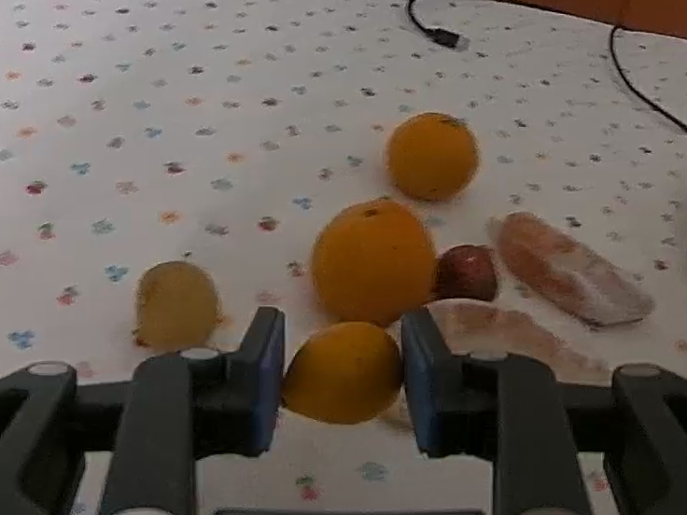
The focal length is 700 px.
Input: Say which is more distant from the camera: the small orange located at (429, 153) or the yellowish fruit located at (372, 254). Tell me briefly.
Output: The small orange, by depth.
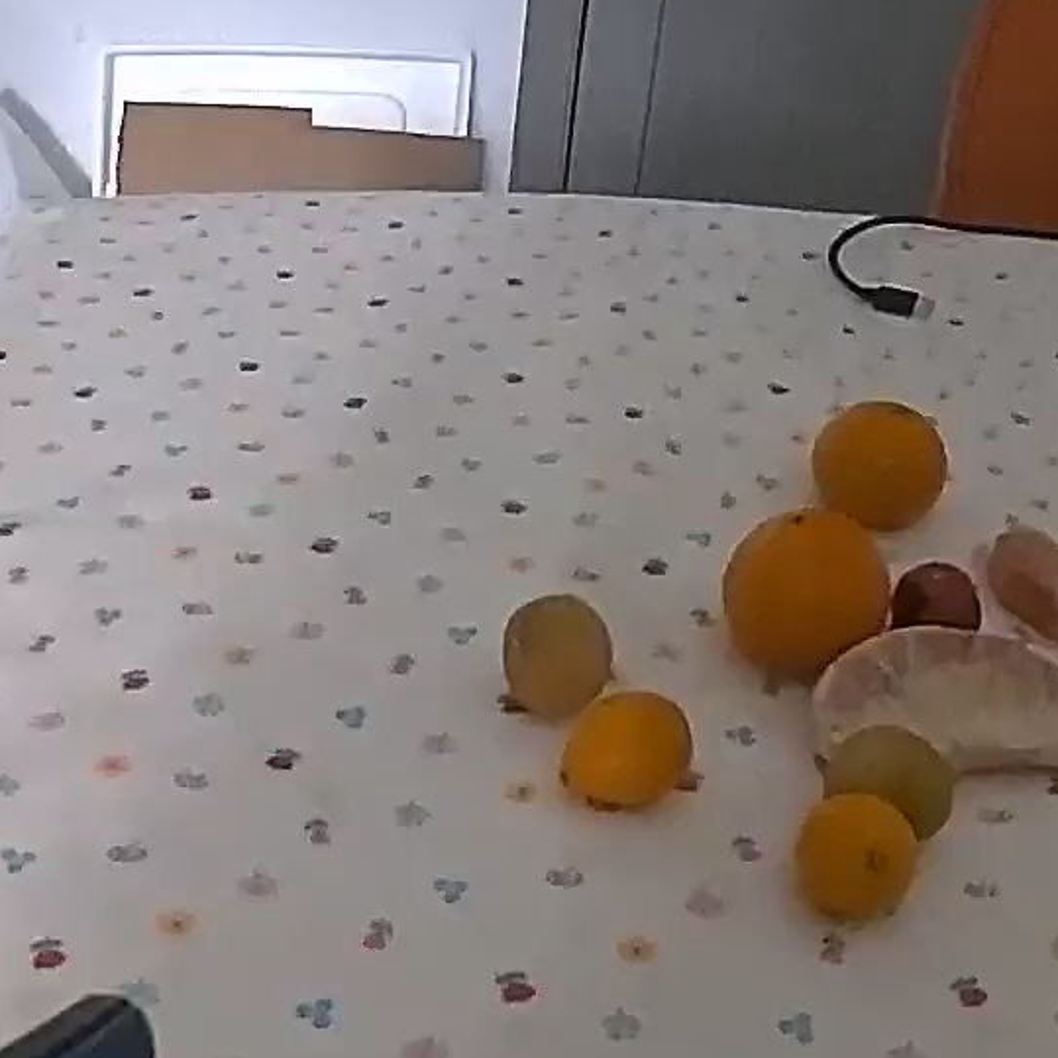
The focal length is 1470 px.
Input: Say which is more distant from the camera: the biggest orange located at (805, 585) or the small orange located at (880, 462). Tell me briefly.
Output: The small orange, by depth.
